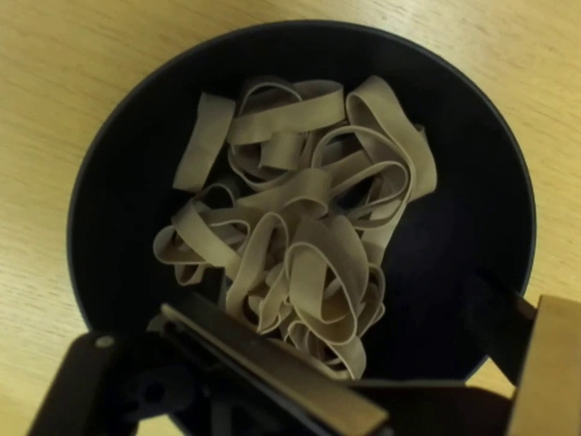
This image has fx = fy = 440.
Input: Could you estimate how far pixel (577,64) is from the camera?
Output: About 0.214 m
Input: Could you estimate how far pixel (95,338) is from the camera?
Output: About 0.102 m
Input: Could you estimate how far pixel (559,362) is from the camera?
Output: About 0.098 m
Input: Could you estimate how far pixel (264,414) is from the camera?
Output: About 0.082 m
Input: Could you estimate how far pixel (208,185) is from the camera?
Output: About 0.201 m
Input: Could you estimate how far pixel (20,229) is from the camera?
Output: About 0.222 m
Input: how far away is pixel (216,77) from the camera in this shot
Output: About 0.168 m
